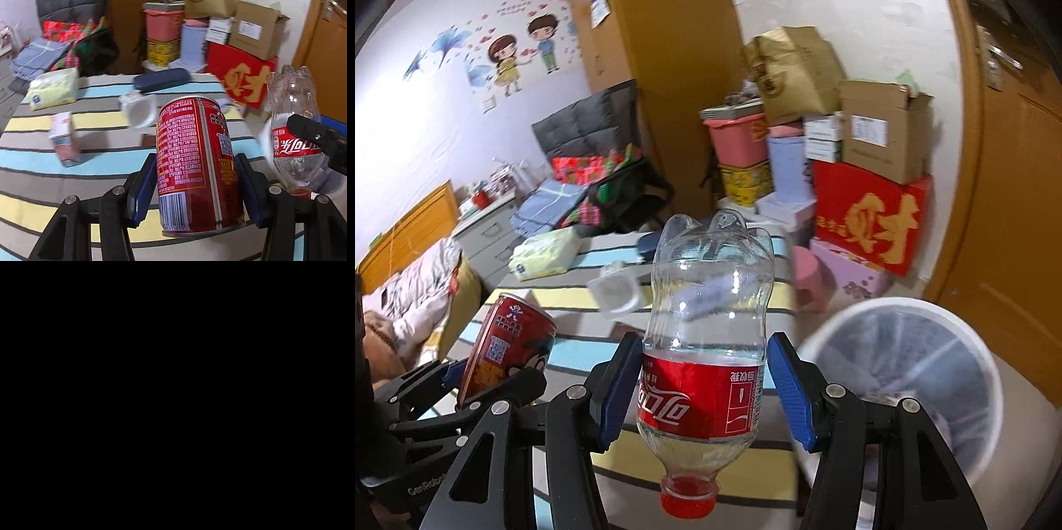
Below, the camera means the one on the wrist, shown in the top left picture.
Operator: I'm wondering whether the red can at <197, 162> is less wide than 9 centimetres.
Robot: Yes.
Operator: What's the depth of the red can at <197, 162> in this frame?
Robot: 0.09 metres.
